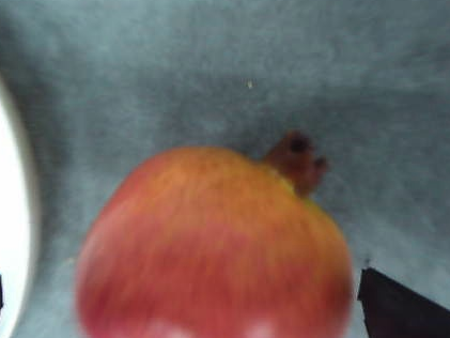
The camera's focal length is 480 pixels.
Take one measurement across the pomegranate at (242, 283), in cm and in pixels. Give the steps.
Actual span ≈ 7.0 cm
Edge pixels: (75, 306), (351, 269)
Apparent span = √((351 − 75)² + (306 − 269)²) = 278 px
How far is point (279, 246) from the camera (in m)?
0.11
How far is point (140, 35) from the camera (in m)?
0.18
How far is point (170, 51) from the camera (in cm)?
18.1
